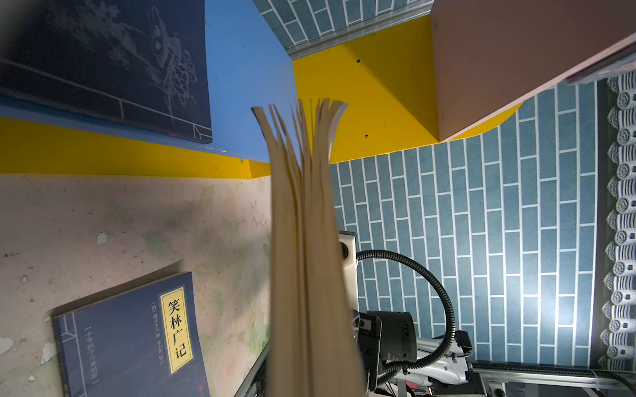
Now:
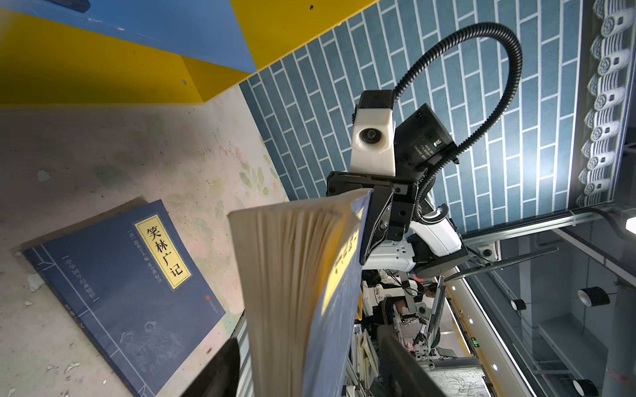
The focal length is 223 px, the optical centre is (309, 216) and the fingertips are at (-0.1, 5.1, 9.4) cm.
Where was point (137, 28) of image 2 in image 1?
[235, 148]
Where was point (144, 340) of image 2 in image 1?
out of view
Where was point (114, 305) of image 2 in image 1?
[109, 388]
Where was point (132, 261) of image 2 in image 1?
[144, 336]
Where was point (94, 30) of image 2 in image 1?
[204, 151]
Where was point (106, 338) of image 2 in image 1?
out of view
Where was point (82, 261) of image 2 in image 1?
[100, 334]
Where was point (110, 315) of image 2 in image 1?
out of view
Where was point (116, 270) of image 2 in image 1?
[126, 346]
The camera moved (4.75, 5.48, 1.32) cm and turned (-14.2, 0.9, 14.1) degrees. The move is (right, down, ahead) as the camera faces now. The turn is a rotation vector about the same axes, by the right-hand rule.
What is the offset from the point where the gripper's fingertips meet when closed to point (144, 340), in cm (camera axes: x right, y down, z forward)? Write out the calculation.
Match in image 1: out of view, so can't triangulate
Estimated depth ≈ 25.4 cm
Right of the camera ≈ -18.8 cm
Down from the camera ≈ 13.1 cm
Offset = (right, down, depth) − fingertips = (-18.8, 13.1, 25.4) − (-0.1, 5.1, 9.4) = (-18.7, 8.0, 16.0) cm
Between the fingers? no
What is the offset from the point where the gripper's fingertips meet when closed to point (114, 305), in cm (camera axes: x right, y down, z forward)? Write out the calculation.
Match in image 1: (109, 388)
Lens distortion: small, but non-square pixels can throw off triangulation
Estimated depth ≈ 23.7 cm
Right of the camera ≈ -20.8 cm
Down from the camera ≈ 8.7 cm
Offset = (right, down, depth) − fingertips = (-20.8, 8.7, 23.7) − (-0.1, 5.1, 9.4) = (-20.7, 3.6, 14.3) cm
Between the fingers? no
